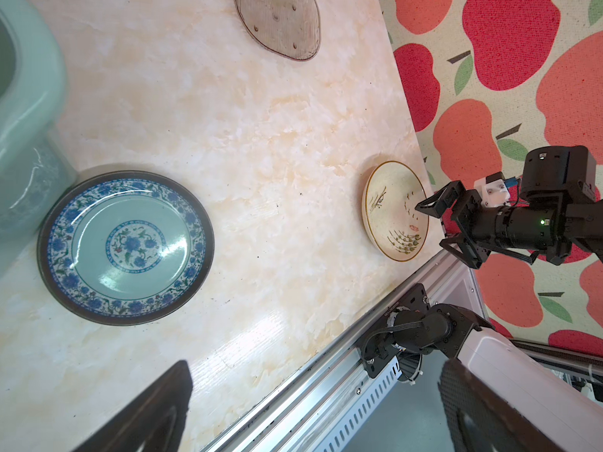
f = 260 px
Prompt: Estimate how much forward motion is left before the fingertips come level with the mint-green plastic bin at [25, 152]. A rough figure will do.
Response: about 6cm

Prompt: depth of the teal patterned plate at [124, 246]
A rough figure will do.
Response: about 28cm

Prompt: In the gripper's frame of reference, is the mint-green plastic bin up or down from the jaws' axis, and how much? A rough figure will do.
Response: 6cm up

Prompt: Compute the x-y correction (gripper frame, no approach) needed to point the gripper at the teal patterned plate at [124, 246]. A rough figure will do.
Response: 20cm to the left, 6cm down

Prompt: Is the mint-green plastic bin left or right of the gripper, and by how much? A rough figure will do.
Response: 13cm to the left

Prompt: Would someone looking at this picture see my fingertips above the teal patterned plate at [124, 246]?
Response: no

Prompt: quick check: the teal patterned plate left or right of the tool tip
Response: left

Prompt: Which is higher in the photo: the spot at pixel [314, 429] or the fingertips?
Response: the fingertips

